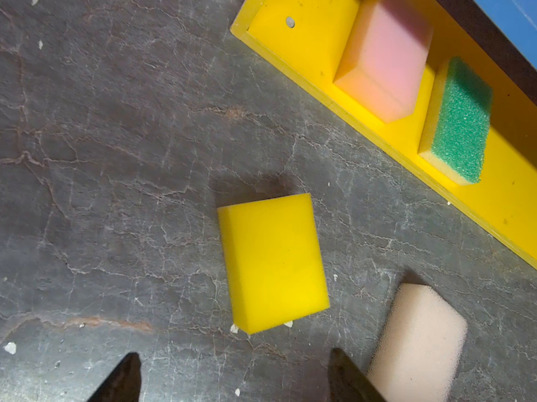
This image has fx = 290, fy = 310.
Which side edge of the image does the small yellow sponge at (268, 229) manage to be nearer to than the white sponge at (412, 371), left or right? left
If the arms must not cross, with one working from the image's left and the other from its right, which object goes to the right arm, the green sponge at (455, 132) or the small yellow sponge at (268, 229)? the green sponge
Want the white sponge at (412, 371) farther from the image centre? Push it from which side, right or left? left
Which image direction, right or left, takes a centred tool toward the green sponge at (455, 132)? right
A curtain is raised over the photo from its bottom edge. Which of the small yellow sponge at (268, 229) or the green sponge at (455, 132) gets covered first? the small yellow sponge
